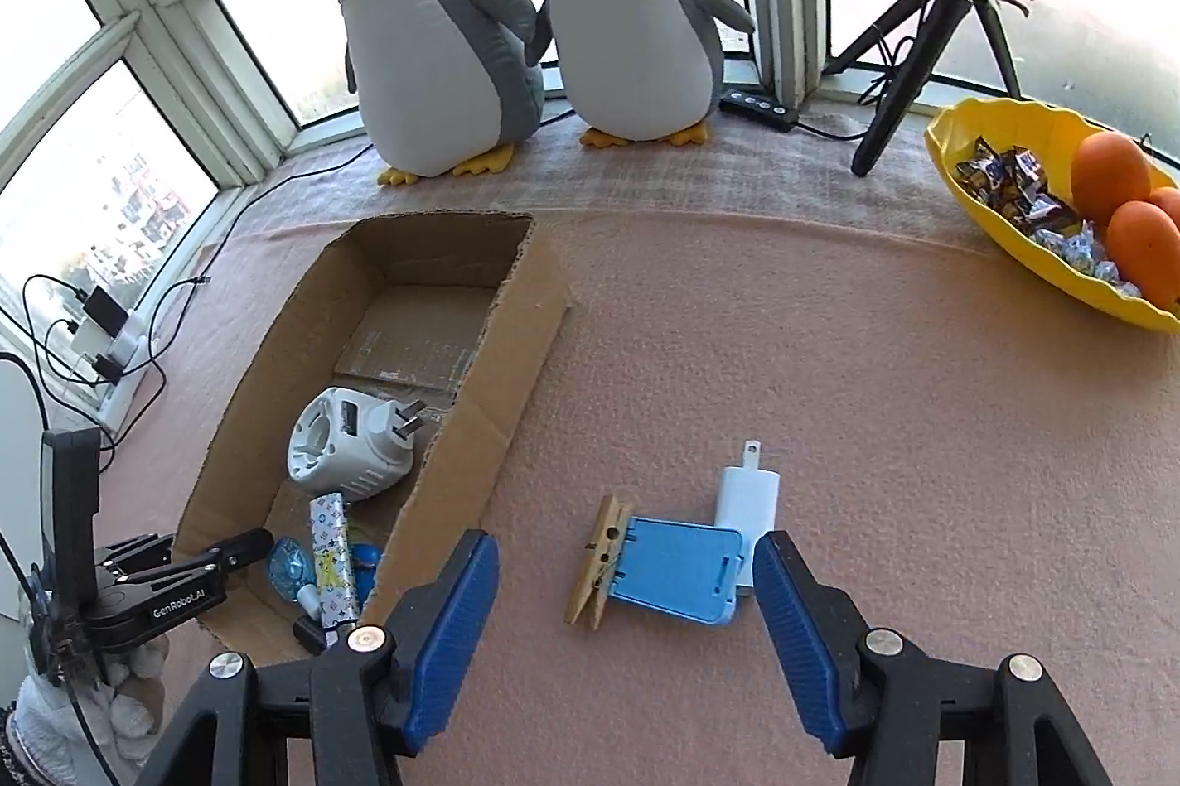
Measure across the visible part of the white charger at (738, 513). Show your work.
Actual size: about 2.4 cm
Edge pixels: (715, 510), (776, 518)
Size in the image = sqrt((776 - 715)^2 + (518 - 510)^2) = 62 px
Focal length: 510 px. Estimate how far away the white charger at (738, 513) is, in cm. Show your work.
Distance from the camera = focal length * actual size / size in the image = 510 * 2.4 / 62 = 19.7 cm
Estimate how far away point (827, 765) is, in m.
0.162
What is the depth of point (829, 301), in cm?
26.8
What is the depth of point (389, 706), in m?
0.061
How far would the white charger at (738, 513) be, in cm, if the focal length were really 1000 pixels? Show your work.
Distance from the camera = focal length * actual size / size in the image = 1000 * 2.4 / 62 = 38.7 cm
